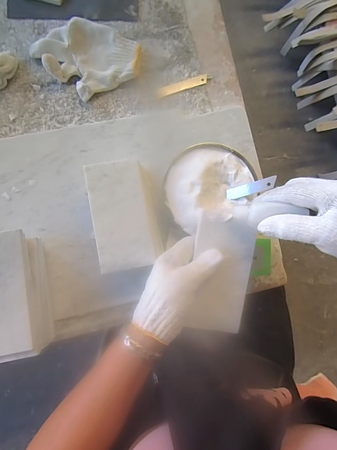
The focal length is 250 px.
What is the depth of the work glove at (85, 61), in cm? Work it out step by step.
Edges: (56, 27), (126, 82)
True size ~ 14.8 cm
Apparent size = sqrt((126 - 56)**2 + (82 - 27)**2) = 89 px
Distance = focal length * true size / apparent size = 250 * 14.8 / 89 = 41.6 cm
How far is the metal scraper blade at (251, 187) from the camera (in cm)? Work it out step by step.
Edges: (226, 196), (276, 180)
True size ~ 8.0 cm
Apparent size = sqrt((276 - 226)**2 + (196 - 180)**2) = 52 px
Distance = focal length * true size / apparent size = 250 * 8.0 / 52 = 38.5 cm
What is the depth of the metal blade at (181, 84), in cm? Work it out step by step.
Edges: (157, 94), (210, 77)
True size ~ 10.0 cm
Apparent size = sqrt((210 - 157)**2 + (94 - 77)**2) = 56 px
Distance = focal length * true size / apparent size = 250 * 10.0 / 56 = 44.6 cm
